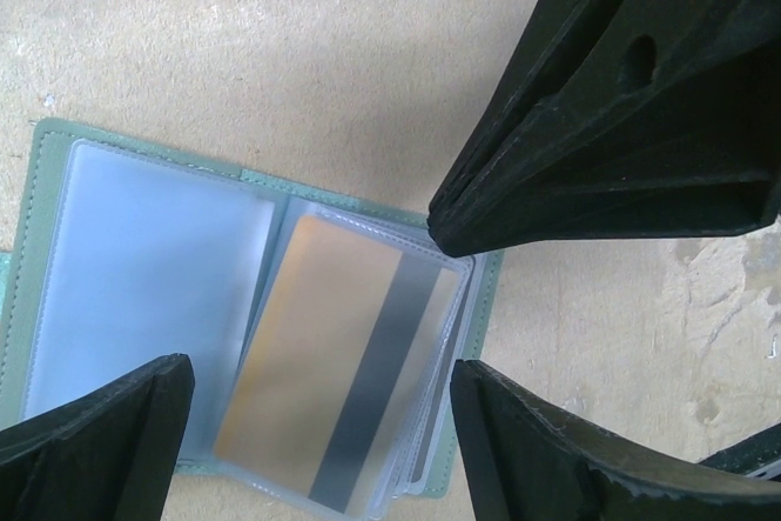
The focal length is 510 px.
How much more must the gripper move forward for its fingers to be level with the tan-orange credit card at (311,341)? Tell me briefly.
That'd be 0.5 inches.

